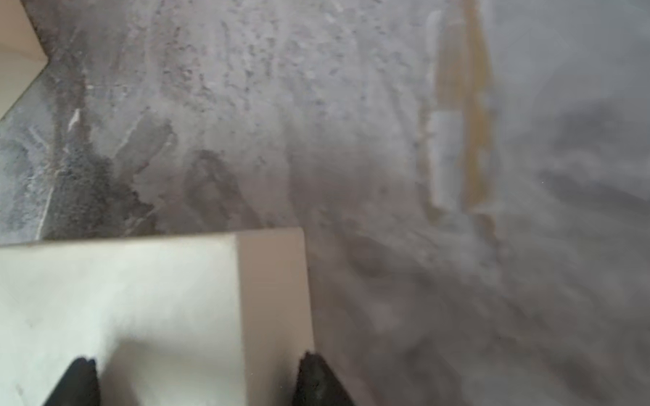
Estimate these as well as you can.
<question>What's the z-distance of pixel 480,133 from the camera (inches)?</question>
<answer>4.4 inches</answer>
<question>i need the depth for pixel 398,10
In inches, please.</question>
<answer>4.5 inches</answer>
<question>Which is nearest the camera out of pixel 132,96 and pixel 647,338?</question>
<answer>pixel 647,338</answer>
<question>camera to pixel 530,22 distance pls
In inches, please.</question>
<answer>4.3 inches</answer>
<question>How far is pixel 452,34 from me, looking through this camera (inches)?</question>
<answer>4.4 inches</answer>
